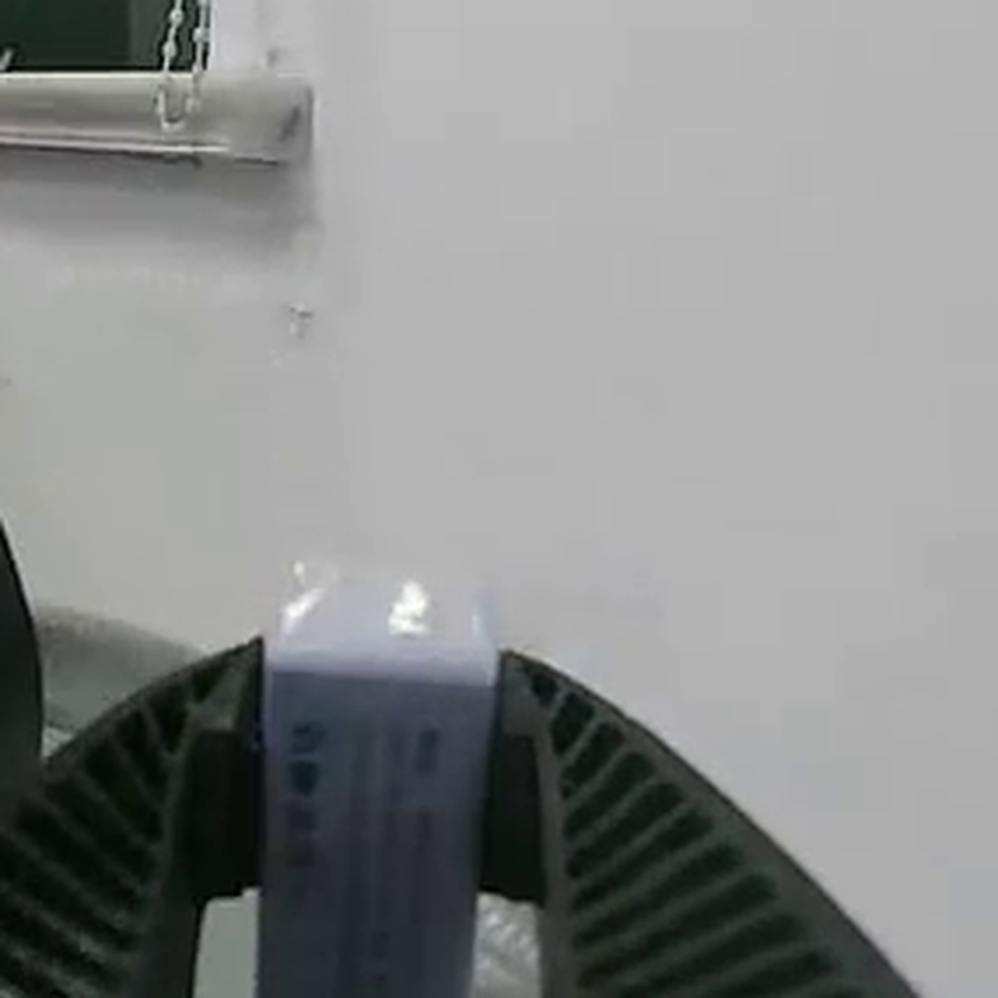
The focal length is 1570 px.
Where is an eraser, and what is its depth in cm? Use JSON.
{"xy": [376, 926], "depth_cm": 12.2}
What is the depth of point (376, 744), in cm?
11.9
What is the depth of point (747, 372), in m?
0.487
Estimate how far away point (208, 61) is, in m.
0.649
